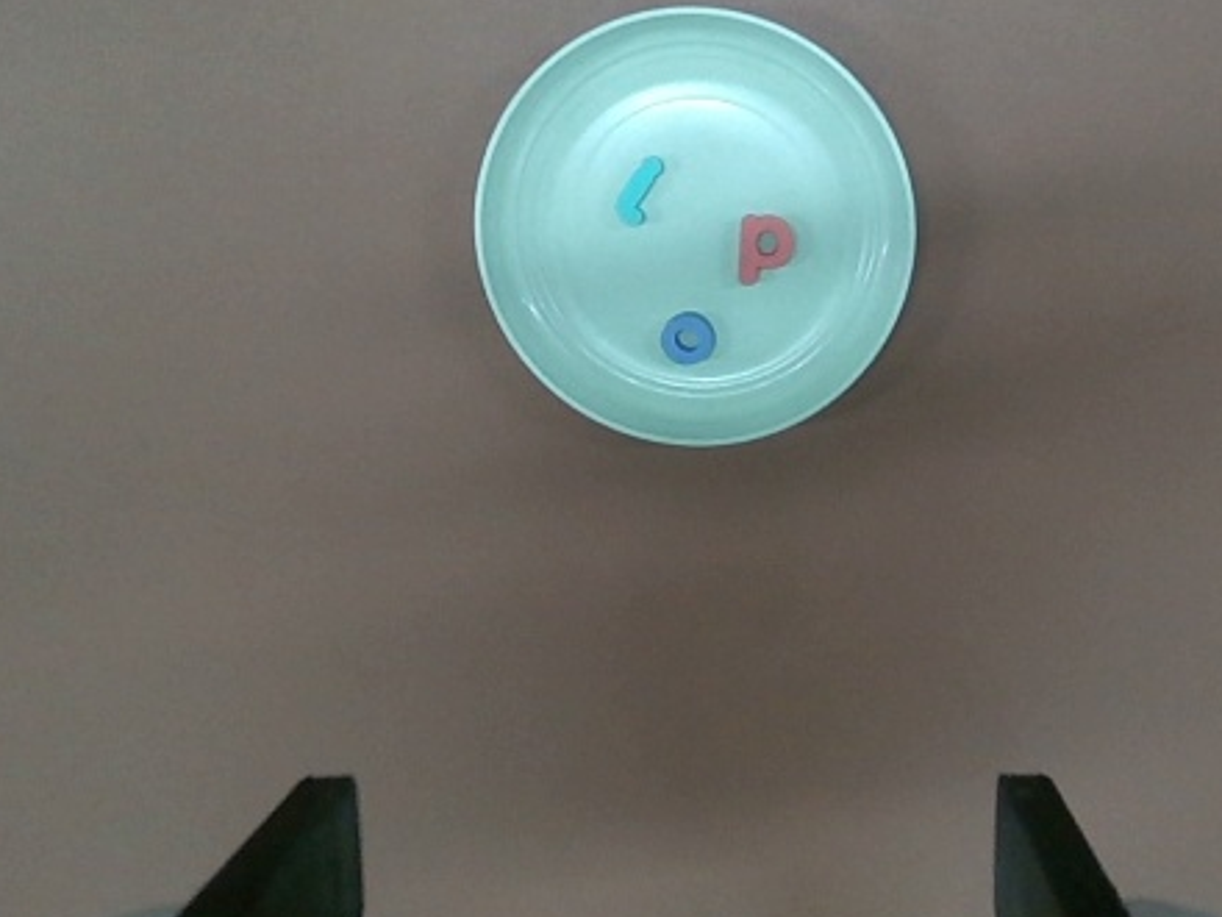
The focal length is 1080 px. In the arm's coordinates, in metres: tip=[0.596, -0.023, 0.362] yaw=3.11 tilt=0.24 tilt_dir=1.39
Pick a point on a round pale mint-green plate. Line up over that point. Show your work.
Round pale mint-green plate: pixel (695, 198)
Where the gripper would land: (754, 275)
Offset right in the image ~ -0.026 m
Offset up in the image ~ 0.036 m
Image right, in the arm's axes = (cos(yaw), sin(yaw)) = (cos(3.11), sin(3.11)) = (-1.000, 0.032)
Image up, in the arm's axes = (-sin(yaw), cos(yaw)) = (-0.032, -1.000)
Move = offset right * image right + offset up * image up = -0.026 * (-1.000, 0.032) + 0.036 * (-0.032, -1.000) = (0.025, -0.037) m
New position = tip + move = (0.596, -0.023) + (0.025, -0.037) = (0.621, -0.060) m
Length of the move = sqrt(0.025**2 + (-0.037)**2) = 0.045 m
Lined up before the move (within 0.02 m)? 0.045 >= 0.02, so no
